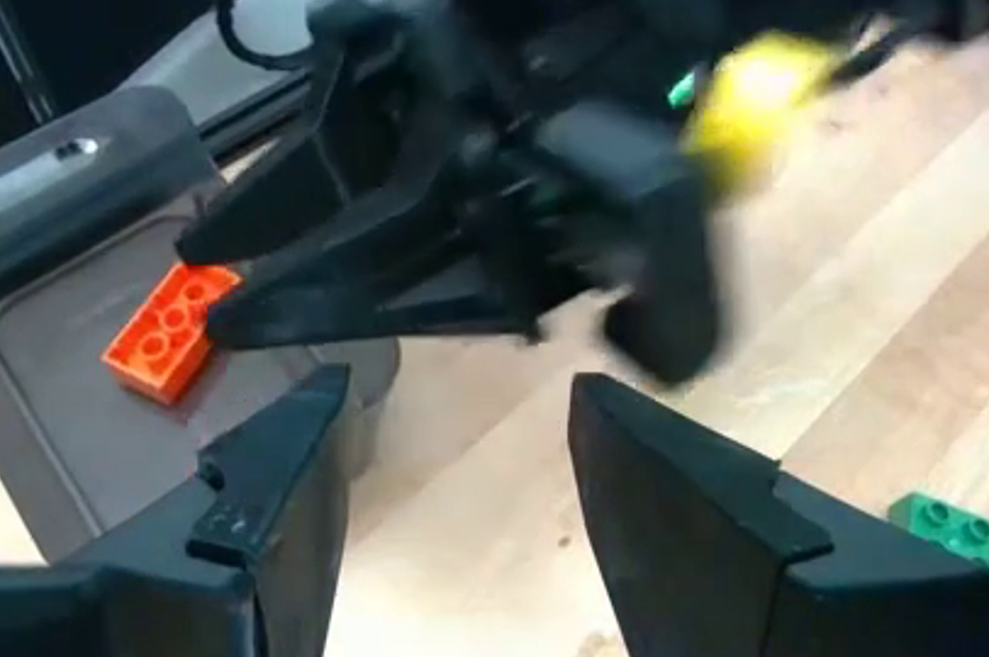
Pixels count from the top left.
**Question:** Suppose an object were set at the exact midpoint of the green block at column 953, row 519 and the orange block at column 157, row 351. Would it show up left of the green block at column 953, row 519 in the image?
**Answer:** yes

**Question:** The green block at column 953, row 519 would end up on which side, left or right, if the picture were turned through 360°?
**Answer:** right

